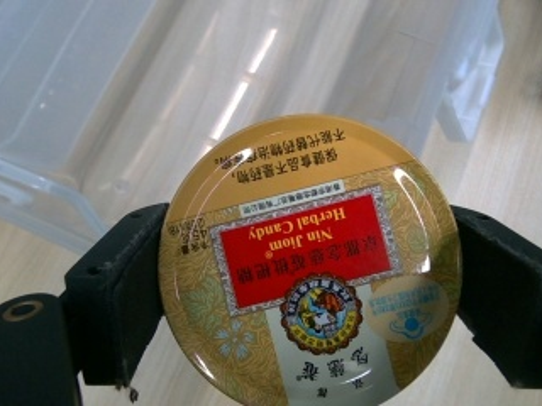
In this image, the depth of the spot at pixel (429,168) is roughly 25.1cm.
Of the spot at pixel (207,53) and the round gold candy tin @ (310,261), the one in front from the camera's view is the round gold candy tin @ (310,261).
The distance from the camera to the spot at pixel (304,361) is 7.9cm.
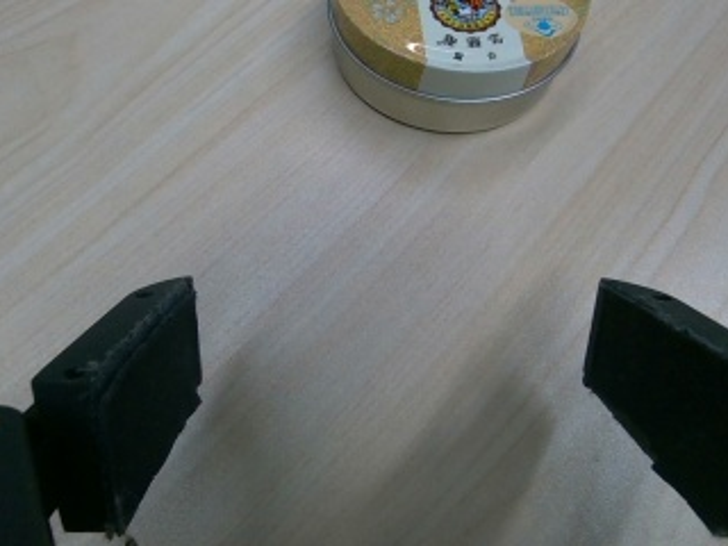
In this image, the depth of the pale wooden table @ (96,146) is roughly 13.5cm.
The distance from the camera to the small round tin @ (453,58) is 12.1cm.
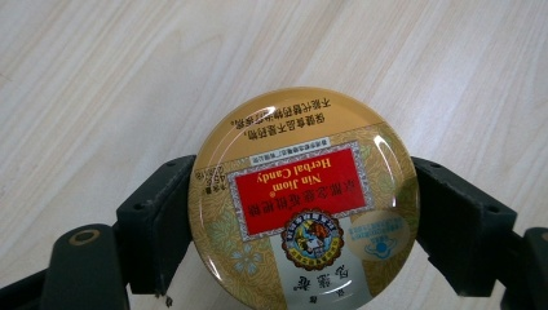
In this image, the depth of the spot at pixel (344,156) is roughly 8.0cm.
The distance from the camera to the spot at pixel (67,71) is 14.9cm.
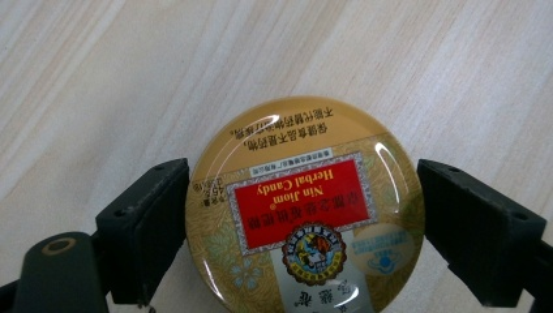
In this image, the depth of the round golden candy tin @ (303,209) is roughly 8.3cm.
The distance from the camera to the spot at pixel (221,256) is 8.2cm.
